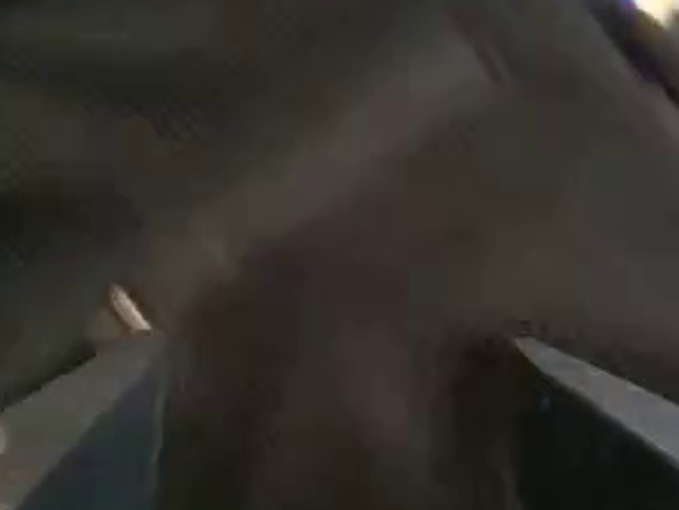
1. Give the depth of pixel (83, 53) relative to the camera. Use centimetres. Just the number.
12.5
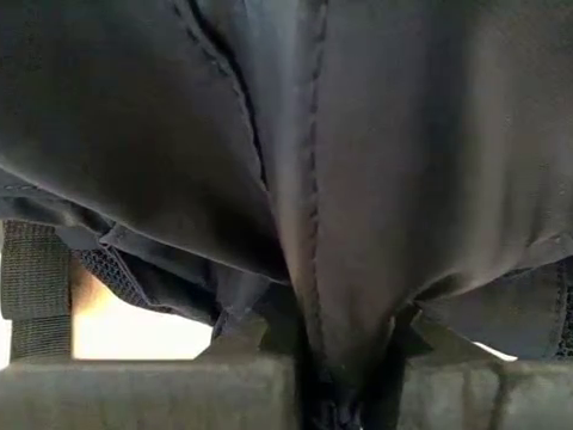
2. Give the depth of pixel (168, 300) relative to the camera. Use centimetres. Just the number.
12.9
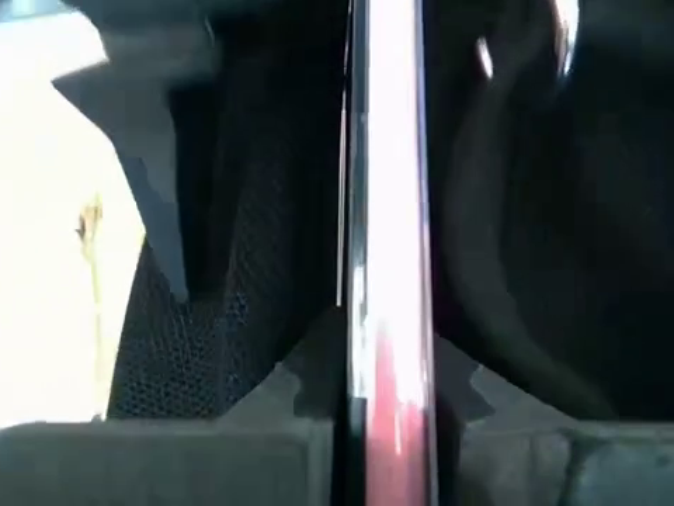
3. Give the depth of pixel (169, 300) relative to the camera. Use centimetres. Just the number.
13.0
